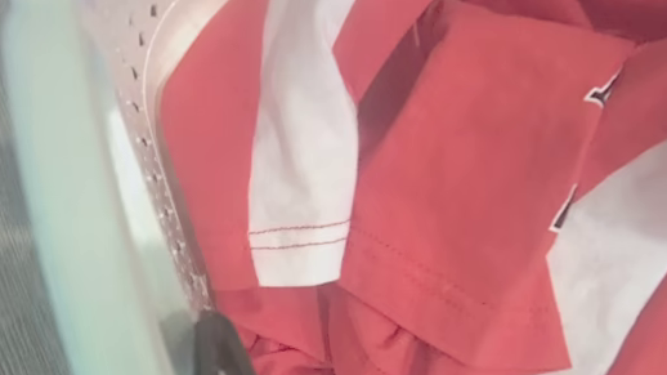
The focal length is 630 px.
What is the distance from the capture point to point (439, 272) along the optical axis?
18.1 cm

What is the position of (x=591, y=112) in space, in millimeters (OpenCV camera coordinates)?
(61, -17, 171)

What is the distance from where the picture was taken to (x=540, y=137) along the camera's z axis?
0.17m

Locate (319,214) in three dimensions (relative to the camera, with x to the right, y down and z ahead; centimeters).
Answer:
(-0.4, 0.8, 18.3)

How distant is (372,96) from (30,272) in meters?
0.29

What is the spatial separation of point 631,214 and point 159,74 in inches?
5.60

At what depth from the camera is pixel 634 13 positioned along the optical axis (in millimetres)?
190

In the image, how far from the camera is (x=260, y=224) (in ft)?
0.61

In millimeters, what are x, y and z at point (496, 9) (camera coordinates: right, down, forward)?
(44, -49, 195)

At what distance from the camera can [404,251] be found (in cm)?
18.2

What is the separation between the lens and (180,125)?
0.19m

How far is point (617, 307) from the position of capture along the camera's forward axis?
19.1 cm

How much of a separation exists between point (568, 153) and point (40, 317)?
0.33 meters

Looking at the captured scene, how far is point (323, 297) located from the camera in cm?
19.4

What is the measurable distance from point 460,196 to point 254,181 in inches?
2.22

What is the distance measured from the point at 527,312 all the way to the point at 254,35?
110mm

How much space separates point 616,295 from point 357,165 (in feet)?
0.26

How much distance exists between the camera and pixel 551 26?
176 mm
